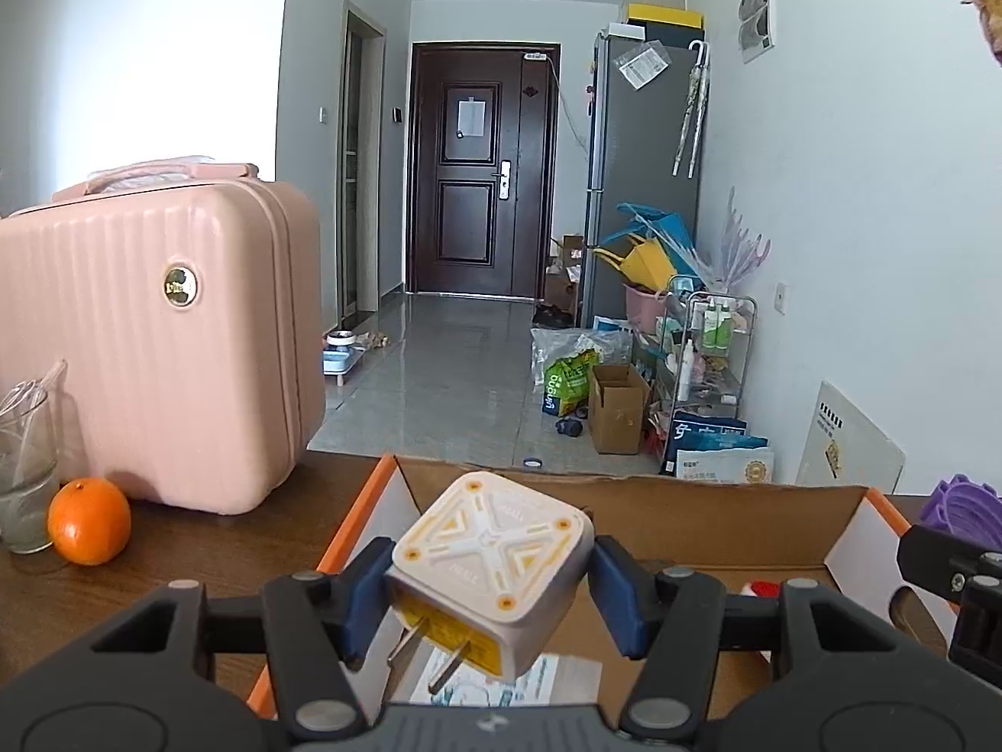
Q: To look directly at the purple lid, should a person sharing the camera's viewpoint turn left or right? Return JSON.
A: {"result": "right"}
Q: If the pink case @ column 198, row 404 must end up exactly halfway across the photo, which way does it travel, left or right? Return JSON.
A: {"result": "right"}
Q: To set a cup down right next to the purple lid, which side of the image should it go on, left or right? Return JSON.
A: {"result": "right"}
